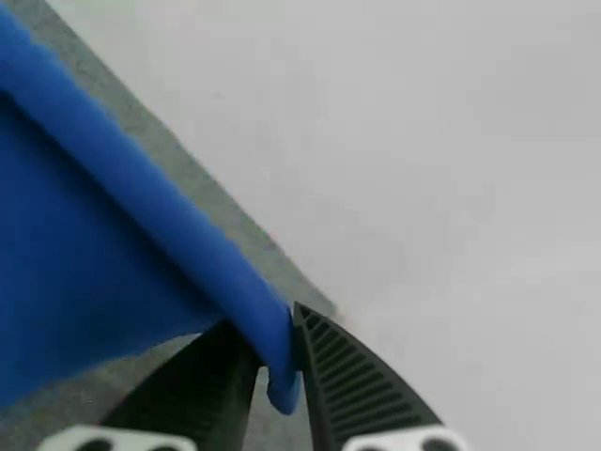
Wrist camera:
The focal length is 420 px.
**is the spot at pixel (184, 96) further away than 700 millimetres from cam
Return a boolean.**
false

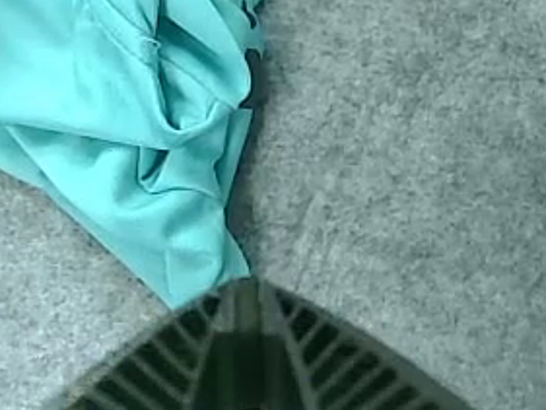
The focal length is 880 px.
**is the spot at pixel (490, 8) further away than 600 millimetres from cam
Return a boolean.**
false

